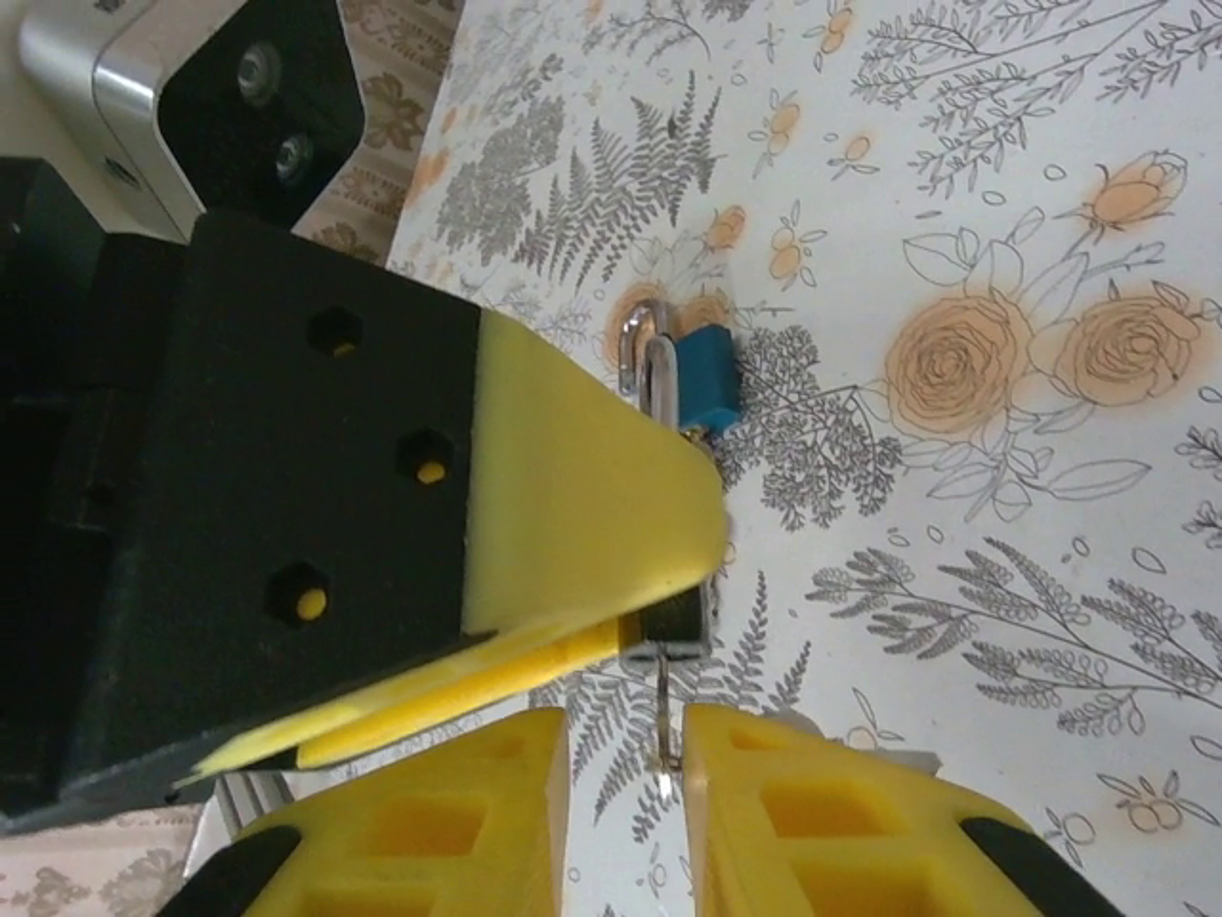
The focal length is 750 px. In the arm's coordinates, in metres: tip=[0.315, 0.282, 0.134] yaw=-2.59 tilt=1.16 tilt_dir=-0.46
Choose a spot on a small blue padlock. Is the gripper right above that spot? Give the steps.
Small blue padlock: at (707, 377)
Going straight down, the gripper lands at: (626, 742)
Gap right in the image ≈ -0.072 m (measured in the arm's xy plane; from this camera angle, the point appears right of the landing spot)
Gap up in the image ≈ 0.128 m
Image right, in the arm's axes = (cos(yaw), sin(yaw)) = (cos(-2.59), sin(-2.59)) = (-0.852, -0.524)
Image up, in the arm's axes = (-sin(yaw), cos(yaw)) = (0.524, -0.852)
Move = gap right × image right + gap up × image up = -0.072 × (-0.852, -0.524) + 0.128 × (0.524, -0.852) = (0.128, -0.071) m
Goal = tip + move = (0.315, 0.282) + (0.128, -0.071) = (0.443, 0.211) m
Distance to move = √(0.128² + (-0.071)²) = 0.146 m
Lined up (within 0.02 m)? 0.146 ≥ 0.02, so no
